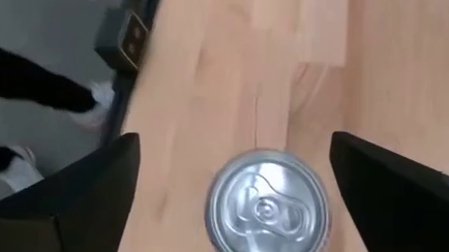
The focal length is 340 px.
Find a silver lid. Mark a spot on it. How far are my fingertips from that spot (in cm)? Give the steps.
Where the fingertips would meet: pixel (241, 144), depth: about 10.9 cm
Silver lid: pixel (268, 207), depth: about 15.7 cm
Forward = object depth - fingertip depth = 15.7 - 10.9 = 4.8 cm
Right of the fingertips: about 1.7 cm
Down from the fingertips: about 3.8 cm
Total distance = sqrt(forward^2 + right^2 + down^2) = sqrt(4.8^2 + 1.7^2 + 3.8^2) = 6.4 cm
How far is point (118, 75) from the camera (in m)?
0.338
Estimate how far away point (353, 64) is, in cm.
30.6
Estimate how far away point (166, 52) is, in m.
0.342
